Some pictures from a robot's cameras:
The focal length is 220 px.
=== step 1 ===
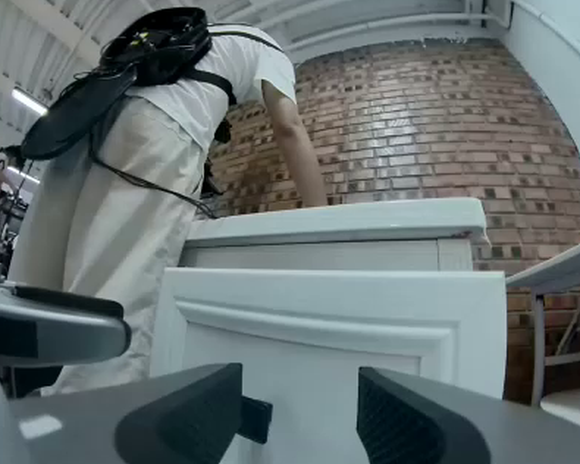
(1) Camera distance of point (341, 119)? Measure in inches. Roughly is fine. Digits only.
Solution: 48
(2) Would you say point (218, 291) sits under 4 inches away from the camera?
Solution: No.
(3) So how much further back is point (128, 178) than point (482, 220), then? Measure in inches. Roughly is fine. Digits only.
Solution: 5
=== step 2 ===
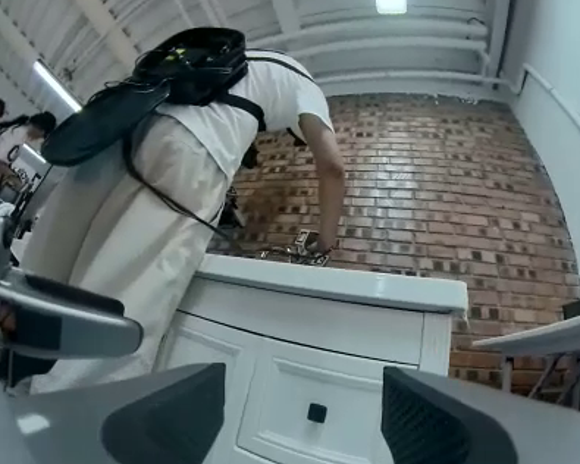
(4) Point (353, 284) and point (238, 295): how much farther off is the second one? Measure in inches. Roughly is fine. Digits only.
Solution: 4
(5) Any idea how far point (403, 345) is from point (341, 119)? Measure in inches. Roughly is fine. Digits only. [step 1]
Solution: 53
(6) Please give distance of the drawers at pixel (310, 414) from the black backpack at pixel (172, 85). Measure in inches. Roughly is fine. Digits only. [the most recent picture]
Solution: 29
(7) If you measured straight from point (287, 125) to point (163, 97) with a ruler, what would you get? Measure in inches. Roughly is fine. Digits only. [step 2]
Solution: 17
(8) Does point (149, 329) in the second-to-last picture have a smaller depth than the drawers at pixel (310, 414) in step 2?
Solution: No.
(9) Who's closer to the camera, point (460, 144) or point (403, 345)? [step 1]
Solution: point (403, 345)
